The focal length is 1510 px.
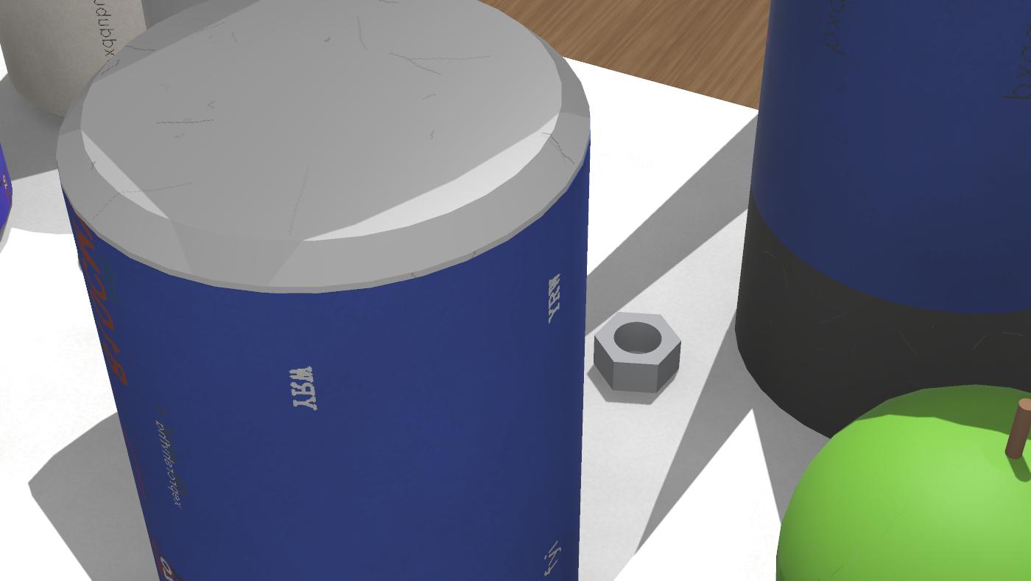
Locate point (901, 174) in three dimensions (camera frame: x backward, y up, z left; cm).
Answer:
(-26.5, 2.0, -6.7)

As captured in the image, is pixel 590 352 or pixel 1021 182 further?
pixel 590 352

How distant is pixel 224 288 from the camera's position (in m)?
0.185

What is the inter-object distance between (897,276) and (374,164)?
12.1cm

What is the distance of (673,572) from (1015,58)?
0.111 meters

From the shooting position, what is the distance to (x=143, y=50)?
21.8 cm

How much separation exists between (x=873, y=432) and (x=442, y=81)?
88 mm

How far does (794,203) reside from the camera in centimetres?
28.7

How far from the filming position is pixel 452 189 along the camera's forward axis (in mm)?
192

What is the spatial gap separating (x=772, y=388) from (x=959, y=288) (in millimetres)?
54

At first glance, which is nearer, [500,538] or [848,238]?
[500,538]

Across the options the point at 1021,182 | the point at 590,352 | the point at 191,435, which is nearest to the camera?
the point at 191,435

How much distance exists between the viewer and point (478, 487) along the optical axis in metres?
0.216

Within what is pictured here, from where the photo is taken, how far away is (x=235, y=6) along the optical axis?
228mm

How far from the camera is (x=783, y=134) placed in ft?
0.931

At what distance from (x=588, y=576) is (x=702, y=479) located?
34 mm

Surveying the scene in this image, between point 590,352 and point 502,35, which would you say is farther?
point 590,352

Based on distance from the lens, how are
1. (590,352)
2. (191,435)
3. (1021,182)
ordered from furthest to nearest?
1. (590,352)
2. (1021,182)
3. (191,435)

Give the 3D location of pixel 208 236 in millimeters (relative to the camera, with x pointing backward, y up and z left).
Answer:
(-186, 7, 38)

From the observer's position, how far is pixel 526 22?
1.724 meters

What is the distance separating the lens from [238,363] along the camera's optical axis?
0.634 feet

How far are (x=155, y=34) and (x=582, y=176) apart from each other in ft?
0.222

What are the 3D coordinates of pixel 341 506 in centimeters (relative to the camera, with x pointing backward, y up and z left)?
(-20.9, -3.0, 2.4)
